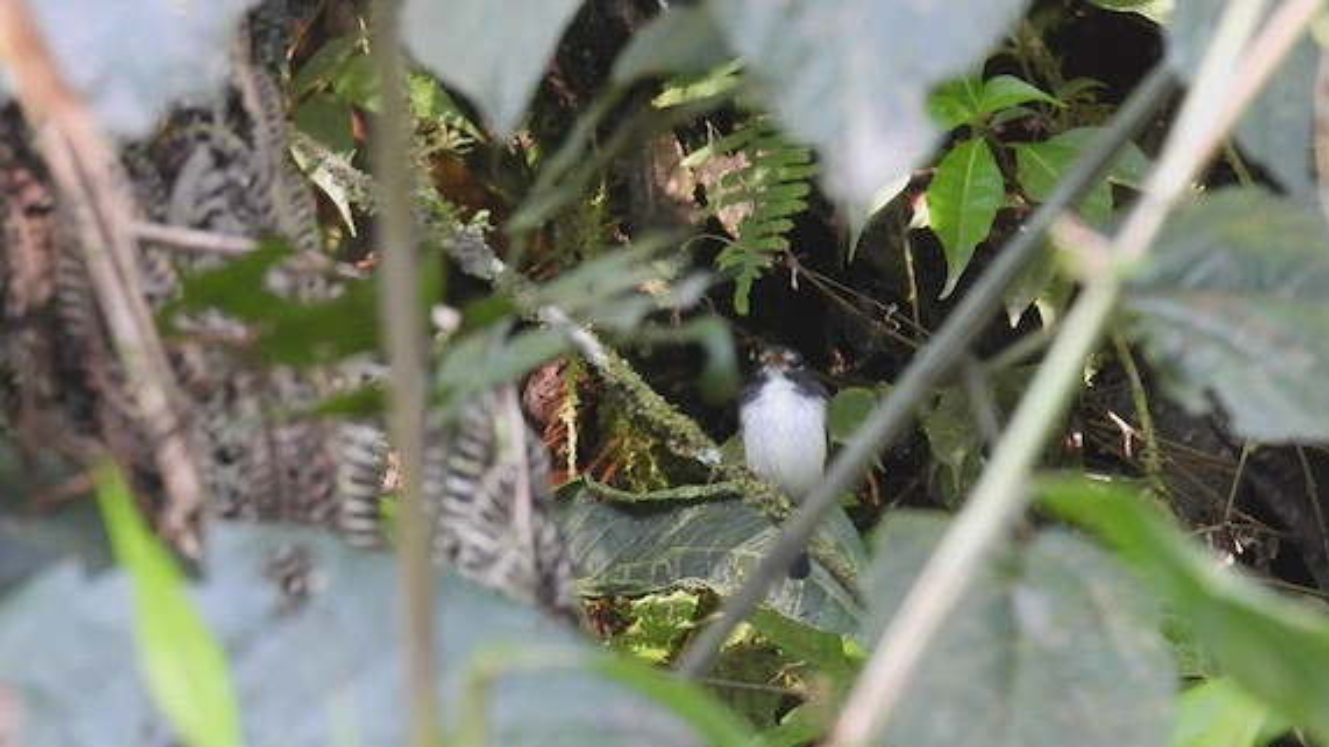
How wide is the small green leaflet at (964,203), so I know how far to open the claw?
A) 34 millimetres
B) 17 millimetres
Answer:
A
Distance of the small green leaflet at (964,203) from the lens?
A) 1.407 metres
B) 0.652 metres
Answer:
A
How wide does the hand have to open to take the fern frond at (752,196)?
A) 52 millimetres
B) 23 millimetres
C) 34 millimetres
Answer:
A
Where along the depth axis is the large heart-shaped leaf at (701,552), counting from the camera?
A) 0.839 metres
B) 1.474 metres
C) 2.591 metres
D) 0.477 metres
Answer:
B
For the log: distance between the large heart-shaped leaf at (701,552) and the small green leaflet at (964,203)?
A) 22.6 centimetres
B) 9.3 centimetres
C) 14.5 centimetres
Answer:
A
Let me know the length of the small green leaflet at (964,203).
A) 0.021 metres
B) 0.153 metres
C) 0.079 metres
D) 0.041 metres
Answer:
C
